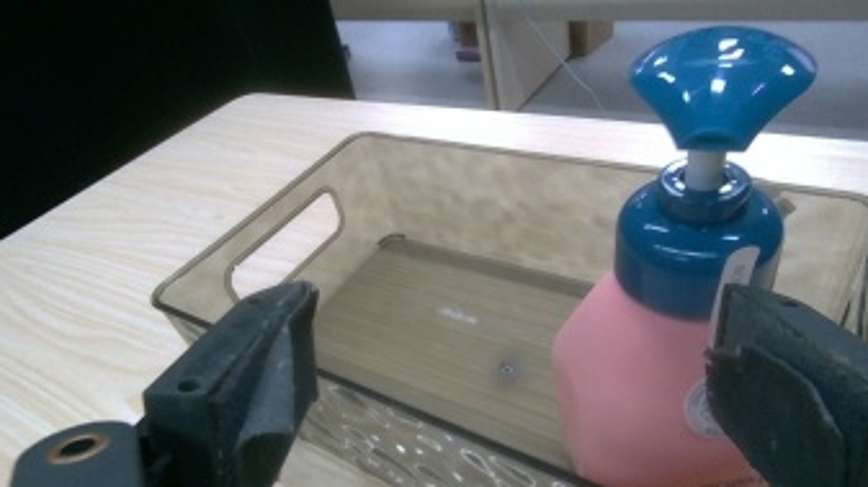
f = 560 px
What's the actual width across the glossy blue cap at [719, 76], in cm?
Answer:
2.6cm
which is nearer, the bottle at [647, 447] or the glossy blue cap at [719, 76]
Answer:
the glossy blue cap
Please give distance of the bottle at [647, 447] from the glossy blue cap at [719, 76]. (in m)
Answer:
0.094m
